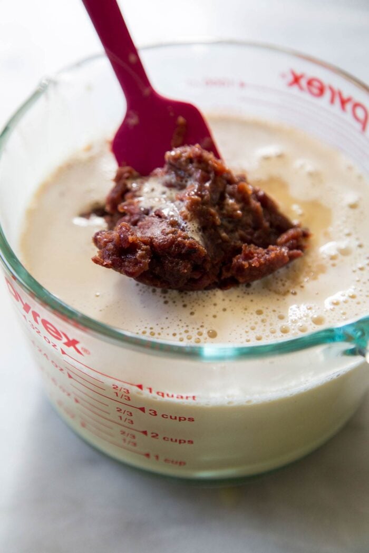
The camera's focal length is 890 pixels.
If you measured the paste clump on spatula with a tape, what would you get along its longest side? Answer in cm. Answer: 8 centimetres
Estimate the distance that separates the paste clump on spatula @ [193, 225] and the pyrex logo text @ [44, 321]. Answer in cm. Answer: 7 centimetres
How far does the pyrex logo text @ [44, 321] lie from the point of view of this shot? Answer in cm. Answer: 29 centimetres
